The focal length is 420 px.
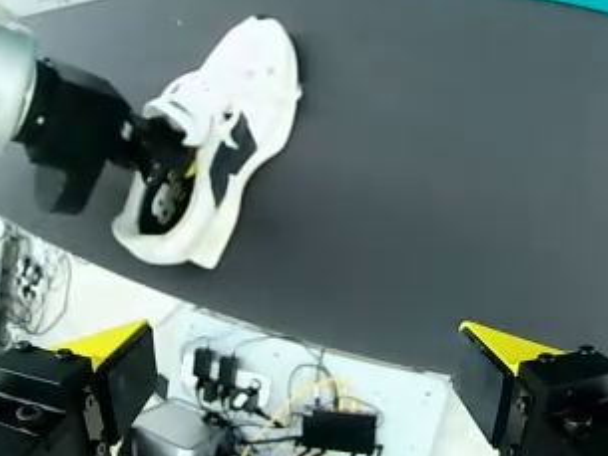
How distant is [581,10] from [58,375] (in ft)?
1.731

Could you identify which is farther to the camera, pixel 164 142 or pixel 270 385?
pixel 270 385

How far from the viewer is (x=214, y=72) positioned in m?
0.403

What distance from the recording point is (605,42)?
0.341 meters

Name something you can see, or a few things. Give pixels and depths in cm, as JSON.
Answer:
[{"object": "shoe", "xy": [216, 138], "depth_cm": 38.1}]

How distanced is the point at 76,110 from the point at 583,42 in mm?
485

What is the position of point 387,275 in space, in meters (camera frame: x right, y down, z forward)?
(0.082, 0.048, 0.409)

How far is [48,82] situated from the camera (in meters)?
0.233

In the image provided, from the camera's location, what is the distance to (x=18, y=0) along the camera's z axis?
1.964 feet

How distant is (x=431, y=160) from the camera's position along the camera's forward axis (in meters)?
0.401

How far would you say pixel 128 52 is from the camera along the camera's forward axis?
1.780ft

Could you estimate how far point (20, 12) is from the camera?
65.5 centimetres

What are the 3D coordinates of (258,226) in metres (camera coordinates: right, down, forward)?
(-0.050, -0.002, 0.456)

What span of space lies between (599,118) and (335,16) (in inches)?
12.41

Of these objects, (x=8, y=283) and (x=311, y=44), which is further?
(x=8, y=283)

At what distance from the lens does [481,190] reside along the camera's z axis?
1.259ft

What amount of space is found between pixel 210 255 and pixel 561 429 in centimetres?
39.0

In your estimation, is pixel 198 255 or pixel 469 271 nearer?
pixel 469 271
